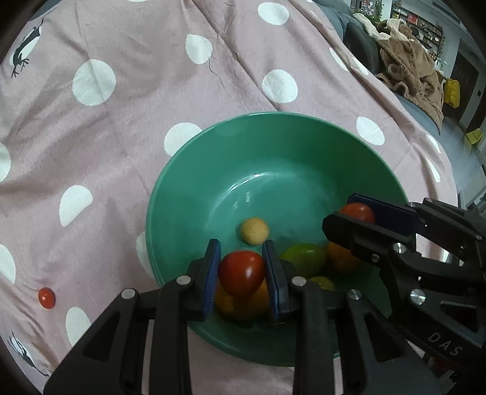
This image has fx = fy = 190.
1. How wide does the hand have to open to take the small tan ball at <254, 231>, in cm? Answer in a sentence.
The small tan ball at <254, 231> has a width of 2.9 cm.
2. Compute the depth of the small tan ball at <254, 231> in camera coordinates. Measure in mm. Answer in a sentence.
Along the camera's viewing axis, the small tan ball at <254, 231> is 166 mm out.
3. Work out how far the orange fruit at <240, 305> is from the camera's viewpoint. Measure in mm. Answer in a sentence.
In this image, the depth of the orange fruit at <240, 305> is roughly 116 mm.
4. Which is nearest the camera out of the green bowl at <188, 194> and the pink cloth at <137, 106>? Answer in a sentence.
Out of the green bowl at <188, 194> and the pink cloth at <137, 106>, closest to the camera is the green bowl.
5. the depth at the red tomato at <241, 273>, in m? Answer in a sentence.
The red tomato at <241, 273> is at a depth of 0.097 m.
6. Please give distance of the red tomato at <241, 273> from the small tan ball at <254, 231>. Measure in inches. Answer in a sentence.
The small tan ball at <254, 231> lies at a distance from the red tomato at <241, 273> of about 2.8 in.
